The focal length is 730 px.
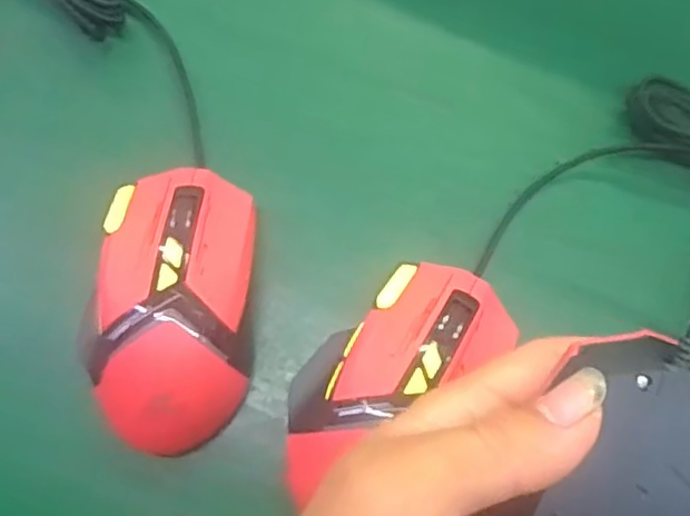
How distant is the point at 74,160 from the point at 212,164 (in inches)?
2.93

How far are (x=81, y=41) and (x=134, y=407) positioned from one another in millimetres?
192

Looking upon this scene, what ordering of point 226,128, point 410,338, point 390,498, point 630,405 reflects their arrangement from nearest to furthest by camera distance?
point 390,498, point 630,405, point 410,338, point 226,128

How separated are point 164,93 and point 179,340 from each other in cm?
13.5

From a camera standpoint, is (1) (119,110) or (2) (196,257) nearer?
(2) (196,257)

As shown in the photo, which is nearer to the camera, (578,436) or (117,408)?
(578,436)

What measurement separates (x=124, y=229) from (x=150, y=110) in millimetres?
78

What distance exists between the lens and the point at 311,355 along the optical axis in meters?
0.328

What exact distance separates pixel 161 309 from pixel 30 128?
0.456ft

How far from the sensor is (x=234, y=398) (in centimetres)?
31.5

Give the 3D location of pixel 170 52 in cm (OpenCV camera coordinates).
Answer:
(-8.7, -10.2, 36.2)

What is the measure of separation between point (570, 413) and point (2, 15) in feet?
1.118

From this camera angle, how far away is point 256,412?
1.067 feet

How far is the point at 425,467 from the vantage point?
0.576 ft

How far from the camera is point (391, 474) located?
0.174 metres

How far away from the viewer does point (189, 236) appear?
1.011 ft

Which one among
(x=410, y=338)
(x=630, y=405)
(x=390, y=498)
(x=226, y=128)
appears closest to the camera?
(x=390, y=498)

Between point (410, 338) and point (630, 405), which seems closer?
point (630, 405)

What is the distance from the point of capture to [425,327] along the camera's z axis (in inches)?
11.67

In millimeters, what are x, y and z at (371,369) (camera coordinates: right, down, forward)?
(10, 44, 289)

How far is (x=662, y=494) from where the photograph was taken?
0.199 meters

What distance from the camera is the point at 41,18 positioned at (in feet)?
1.221

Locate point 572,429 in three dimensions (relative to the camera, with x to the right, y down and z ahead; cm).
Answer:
(5.8, 4.4, 18.4)
